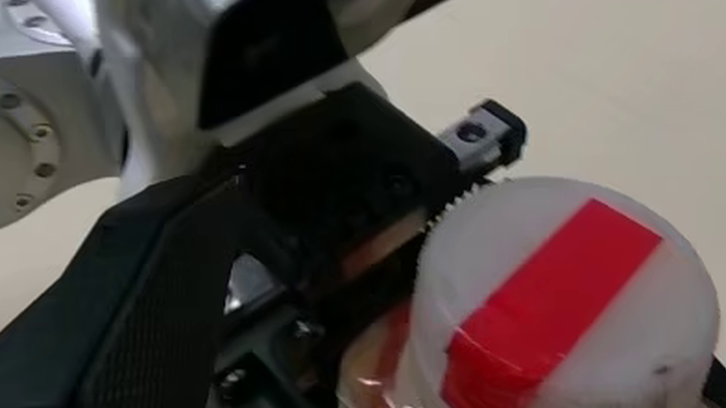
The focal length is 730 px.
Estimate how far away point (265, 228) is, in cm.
12.6
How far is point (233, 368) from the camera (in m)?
0.12
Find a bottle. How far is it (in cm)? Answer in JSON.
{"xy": [551, 366], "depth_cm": 8.5}
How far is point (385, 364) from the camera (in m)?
0.12
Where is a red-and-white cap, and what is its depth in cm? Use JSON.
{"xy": [562, 324], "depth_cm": 9.0}
